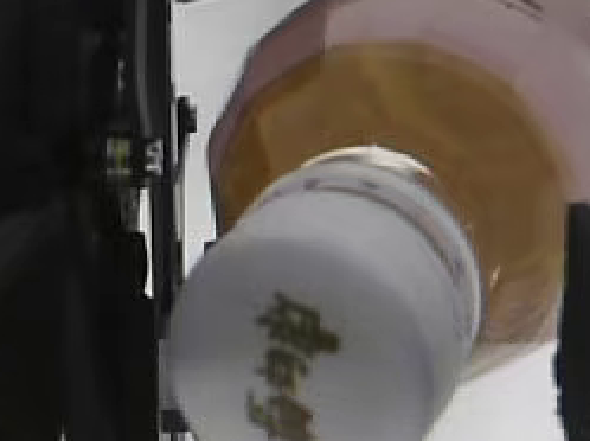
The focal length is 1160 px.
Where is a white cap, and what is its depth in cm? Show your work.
Position in the image: (323, 330)
Edges: (229, 234), (429, 426)
Span in pixels = √((429 - 229)² + (426 - 234)²) = 277 px
Physical span ≈ 2.5 cm
Depth = focal length · physical span / span in pixels = 1160 · 2.5 / 277 = 10.5 cm
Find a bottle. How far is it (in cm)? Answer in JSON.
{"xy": [406, 141], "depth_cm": 14.5}
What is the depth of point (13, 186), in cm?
16.5
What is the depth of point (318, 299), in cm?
10.4
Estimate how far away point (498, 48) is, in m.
0.153
